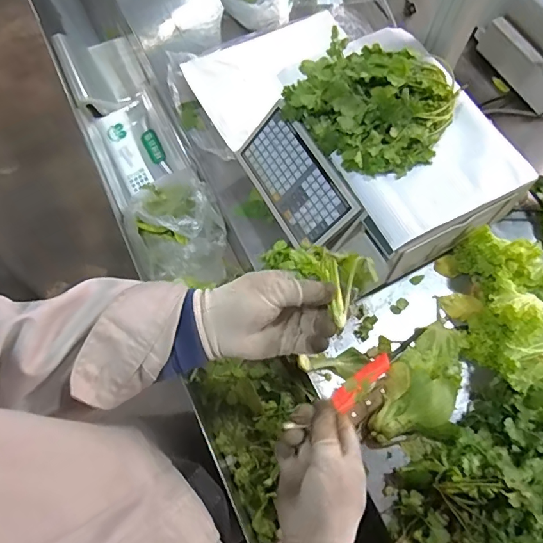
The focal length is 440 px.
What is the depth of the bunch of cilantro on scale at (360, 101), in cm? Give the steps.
Edge pixels: (284, 86), (431, 162)
Physical size ~ 26.9 cm
Size in the image = sqrt((431 - 284)**2 + (162 - 86)**2) = 165 px
Depth = focal length * physical size / size in the image = 440 * 26.9 / 165 = 71.7 cm
